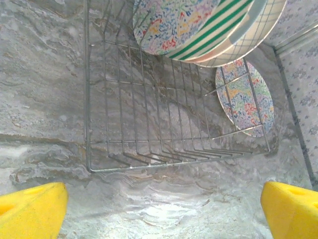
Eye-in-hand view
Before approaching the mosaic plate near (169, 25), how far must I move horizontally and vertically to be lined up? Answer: The move is 0.009 m right and 0.075 m up.
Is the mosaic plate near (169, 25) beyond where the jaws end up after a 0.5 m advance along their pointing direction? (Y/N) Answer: N
